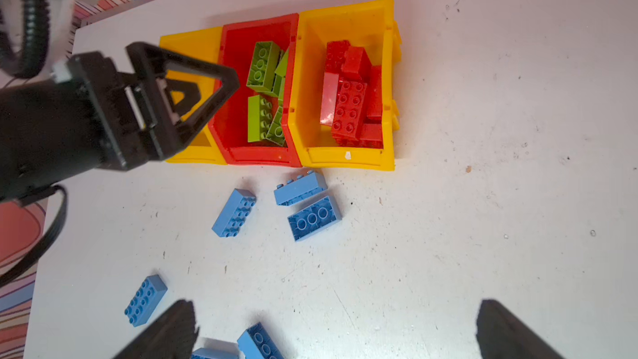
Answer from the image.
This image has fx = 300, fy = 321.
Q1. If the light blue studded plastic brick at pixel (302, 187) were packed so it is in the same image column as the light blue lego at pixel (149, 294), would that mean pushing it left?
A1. Yes.

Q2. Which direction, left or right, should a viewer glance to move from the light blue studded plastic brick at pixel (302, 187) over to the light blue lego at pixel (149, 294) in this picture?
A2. Left.

